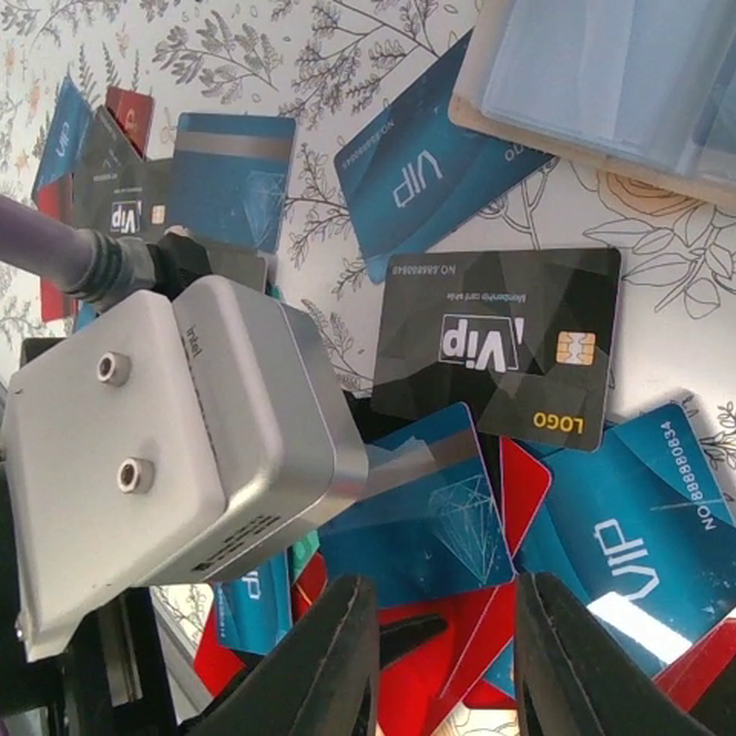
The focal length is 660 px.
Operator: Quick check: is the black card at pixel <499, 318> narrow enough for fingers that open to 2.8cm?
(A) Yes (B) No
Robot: B
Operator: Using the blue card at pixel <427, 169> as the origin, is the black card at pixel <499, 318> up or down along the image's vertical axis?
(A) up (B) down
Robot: B
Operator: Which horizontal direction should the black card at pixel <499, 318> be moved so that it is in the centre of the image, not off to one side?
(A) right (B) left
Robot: B
